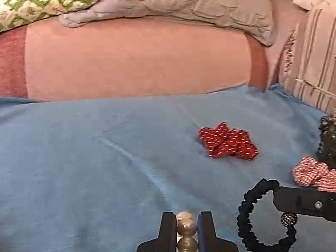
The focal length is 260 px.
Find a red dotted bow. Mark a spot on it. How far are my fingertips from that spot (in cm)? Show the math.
Where the fingertips would meet: at (186, 220), depth: about 13.1 cm
Red dotted bow: at (228, 143), depth: about 40.8 cm
Ahead = object depth - fingertip depth = 40.8 - 13.1 = 27.7 cm
Right of the fingertips: about 6.5 cm
Down from the fingertips: about -5.0 cm
Distance = sqrt(ahead^2 + right^2 + down^2) = sqrt(27.7^2 + 6.5^2 + (-5.0)^2) = 28.9 cm
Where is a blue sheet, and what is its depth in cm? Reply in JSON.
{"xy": [42, 166], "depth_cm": 31.5}
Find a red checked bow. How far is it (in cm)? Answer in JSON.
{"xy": [316, 175], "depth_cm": 37.6}
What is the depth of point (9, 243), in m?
0.205
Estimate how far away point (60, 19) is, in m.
0.488
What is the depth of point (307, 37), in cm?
69.6
